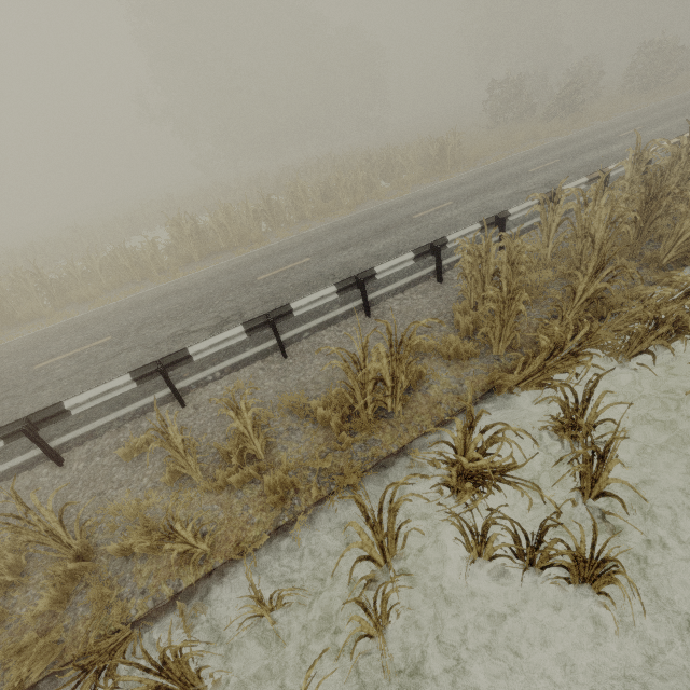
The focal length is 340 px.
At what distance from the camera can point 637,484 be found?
4.26 meters

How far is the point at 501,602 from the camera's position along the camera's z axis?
3.60 meters

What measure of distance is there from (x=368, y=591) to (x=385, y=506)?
928 millimetres

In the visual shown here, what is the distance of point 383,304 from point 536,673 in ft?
20.0

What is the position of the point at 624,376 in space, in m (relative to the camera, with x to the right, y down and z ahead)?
(4.55, 0.52, 5.61)

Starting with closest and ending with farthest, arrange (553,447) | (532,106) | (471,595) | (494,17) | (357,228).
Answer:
1. (471,595)
2. (553,447)
3. (357,228)
4. (532,106)
5. (494,17)

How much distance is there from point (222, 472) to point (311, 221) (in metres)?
13.8

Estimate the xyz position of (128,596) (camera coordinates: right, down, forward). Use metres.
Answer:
(-2.36, 2.75, 3.77)

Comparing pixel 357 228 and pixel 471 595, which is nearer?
pixel 471 595

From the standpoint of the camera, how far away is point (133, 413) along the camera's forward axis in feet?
20.5

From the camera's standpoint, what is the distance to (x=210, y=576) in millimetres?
3904

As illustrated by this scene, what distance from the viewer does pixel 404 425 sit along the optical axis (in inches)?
194

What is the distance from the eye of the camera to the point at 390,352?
403cm

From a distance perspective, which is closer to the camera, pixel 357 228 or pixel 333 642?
pixel 333 642

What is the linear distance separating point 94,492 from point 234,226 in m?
13.0

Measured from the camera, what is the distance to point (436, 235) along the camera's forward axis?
10.1 meters

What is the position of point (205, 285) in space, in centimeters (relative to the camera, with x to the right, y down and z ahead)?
(-439, -188, 1086)

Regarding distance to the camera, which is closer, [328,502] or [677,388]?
[328,502]

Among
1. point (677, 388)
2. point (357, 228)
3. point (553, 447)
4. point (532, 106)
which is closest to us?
point (553, 447)

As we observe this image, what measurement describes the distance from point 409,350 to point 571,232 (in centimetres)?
672

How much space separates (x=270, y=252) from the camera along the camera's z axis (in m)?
12.4
